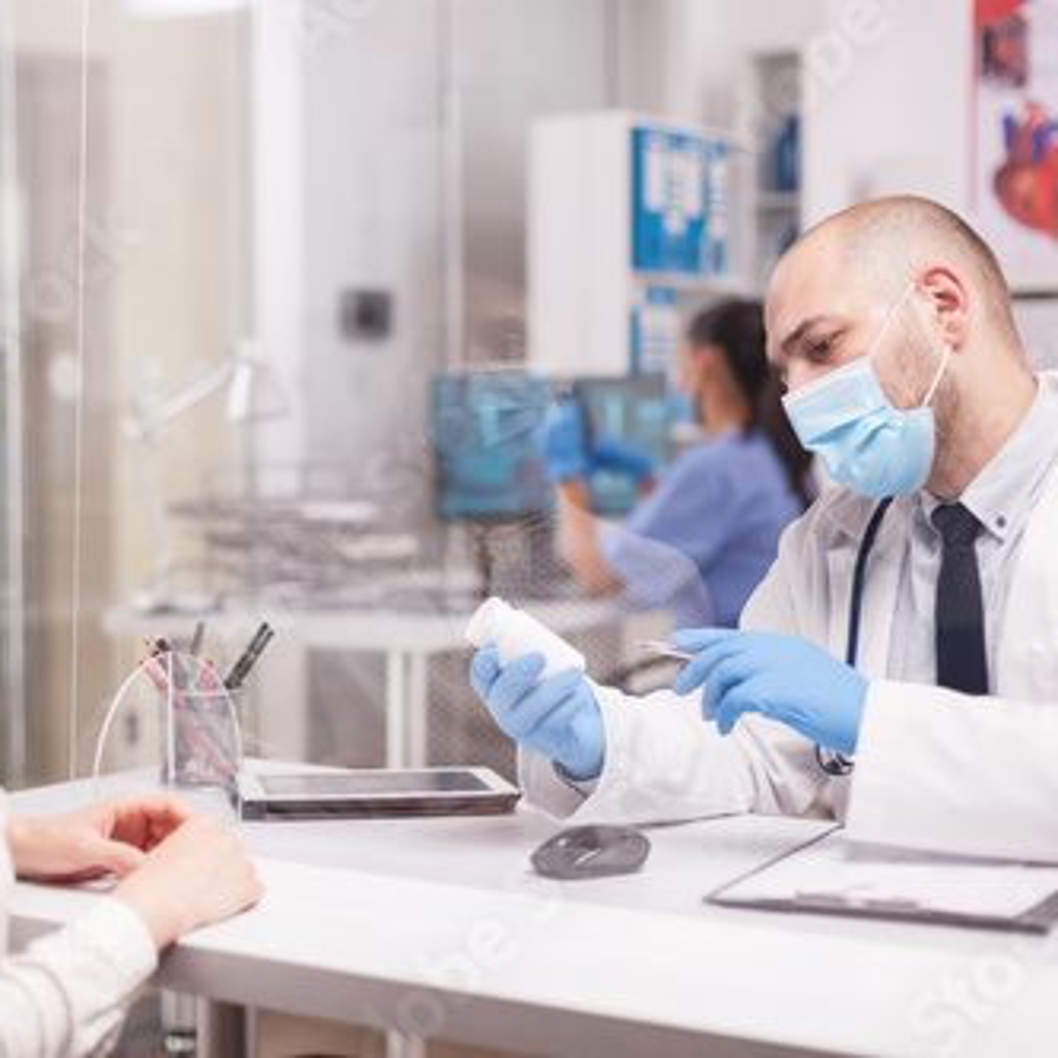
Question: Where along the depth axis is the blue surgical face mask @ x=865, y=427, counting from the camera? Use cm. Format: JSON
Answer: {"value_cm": 205.3}

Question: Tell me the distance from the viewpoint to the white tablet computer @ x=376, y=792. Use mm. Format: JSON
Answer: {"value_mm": 2068}

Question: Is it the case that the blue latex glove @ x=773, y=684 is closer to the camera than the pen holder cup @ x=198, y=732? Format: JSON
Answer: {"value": true}

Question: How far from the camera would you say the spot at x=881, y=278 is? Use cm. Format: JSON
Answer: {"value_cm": 209.5}

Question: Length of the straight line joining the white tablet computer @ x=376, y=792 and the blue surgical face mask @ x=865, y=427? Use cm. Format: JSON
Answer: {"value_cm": 47.2}

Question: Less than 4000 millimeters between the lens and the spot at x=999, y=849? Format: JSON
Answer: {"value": true}

